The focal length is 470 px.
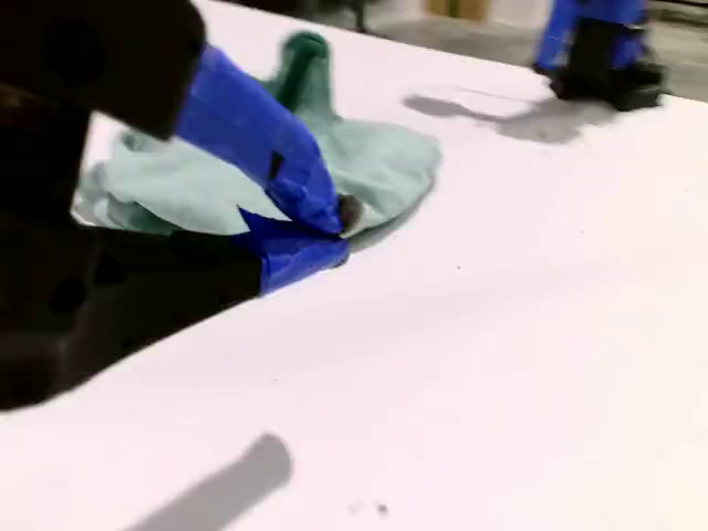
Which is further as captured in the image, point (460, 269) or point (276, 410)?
point (460, 269)

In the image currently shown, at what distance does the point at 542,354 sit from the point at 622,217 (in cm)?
13.6

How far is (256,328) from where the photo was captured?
176 millimetres

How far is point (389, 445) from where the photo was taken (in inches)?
5.63

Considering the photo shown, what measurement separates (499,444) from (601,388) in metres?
0.048

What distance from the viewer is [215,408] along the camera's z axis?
148 mm

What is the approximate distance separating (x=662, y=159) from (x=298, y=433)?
0.330 metres

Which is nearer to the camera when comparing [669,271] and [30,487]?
[30,487]

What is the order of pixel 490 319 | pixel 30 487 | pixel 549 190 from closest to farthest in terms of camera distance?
pixel 30 487 → pixel 490 319 → pixel 549 190

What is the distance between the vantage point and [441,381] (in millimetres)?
164

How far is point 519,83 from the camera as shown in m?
0.468

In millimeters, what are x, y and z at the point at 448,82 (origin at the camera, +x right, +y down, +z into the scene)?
(65, -180, 451)

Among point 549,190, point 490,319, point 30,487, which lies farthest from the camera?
point 549,190

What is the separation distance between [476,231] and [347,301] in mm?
89

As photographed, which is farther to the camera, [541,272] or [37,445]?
[541,272]

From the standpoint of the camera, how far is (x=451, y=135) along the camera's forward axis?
0.348 meters

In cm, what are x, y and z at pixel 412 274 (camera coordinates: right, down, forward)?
(1.5, 0.9, 21.1)

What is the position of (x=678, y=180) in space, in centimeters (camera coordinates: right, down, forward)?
(19.4, -5.4, 31.6)

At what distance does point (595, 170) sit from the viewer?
31.9 cm

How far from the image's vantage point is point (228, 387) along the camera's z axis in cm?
15.4

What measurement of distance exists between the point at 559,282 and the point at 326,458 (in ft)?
0.438

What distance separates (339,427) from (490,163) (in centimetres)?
22.7

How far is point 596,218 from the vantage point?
267 millimetres
